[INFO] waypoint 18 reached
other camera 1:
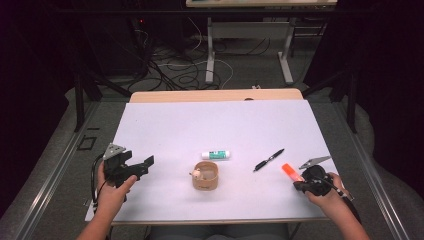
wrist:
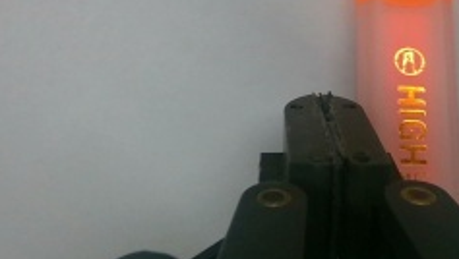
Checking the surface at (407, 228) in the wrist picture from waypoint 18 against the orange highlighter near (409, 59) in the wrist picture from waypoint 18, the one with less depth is the surface at (407, 228) in the wrist picture from waypoint 18.
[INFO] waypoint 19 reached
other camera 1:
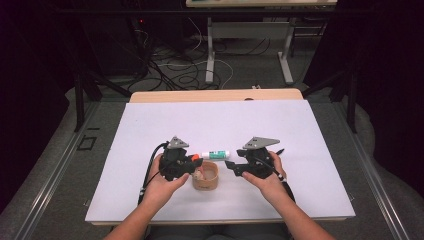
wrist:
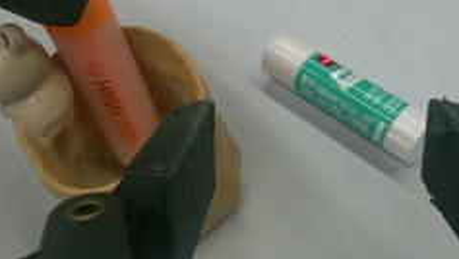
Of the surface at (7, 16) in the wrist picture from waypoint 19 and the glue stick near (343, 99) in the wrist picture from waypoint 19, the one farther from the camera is the surface at (7, 16) in the wrist picture from waypoint 19.
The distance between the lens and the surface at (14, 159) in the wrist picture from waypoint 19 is 25.3 cm.
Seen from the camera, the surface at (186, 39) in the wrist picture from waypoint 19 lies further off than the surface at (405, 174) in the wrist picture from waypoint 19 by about 8.6 cm.
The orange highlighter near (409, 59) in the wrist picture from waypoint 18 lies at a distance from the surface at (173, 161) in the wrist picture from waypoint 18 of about 7.9 cm.
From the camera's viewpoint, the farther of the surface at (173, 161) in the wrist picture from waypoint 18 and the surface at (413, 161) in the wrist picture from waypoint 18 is the surface at (173, 161) in the wrist picture from waypoint 18.
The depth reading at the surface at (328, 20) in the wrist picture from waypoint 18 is 13.5 cm.
